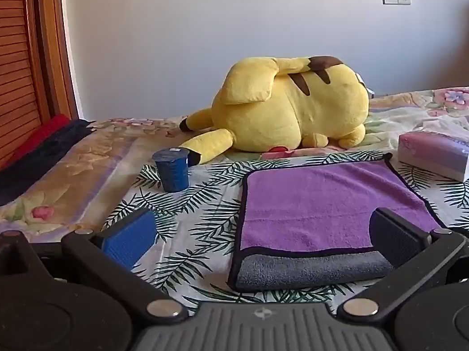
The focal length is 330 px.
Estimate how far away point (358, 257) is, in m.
0.357
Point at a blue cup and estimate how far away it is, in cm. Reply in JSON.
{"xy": [171, 162], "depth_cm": 55.7}
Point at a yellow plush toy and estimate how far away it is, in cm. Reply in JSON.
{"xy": [270, 103], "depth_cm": 75.2}
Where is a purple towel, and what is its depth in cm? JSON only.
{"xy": [302, 232], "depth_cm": 43.2}
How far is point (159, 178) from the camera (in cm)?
57.8
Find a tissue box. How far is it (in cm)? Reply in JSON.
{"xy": [446, 155], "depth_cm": 53.3}
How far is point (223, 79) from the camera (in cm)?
178.8
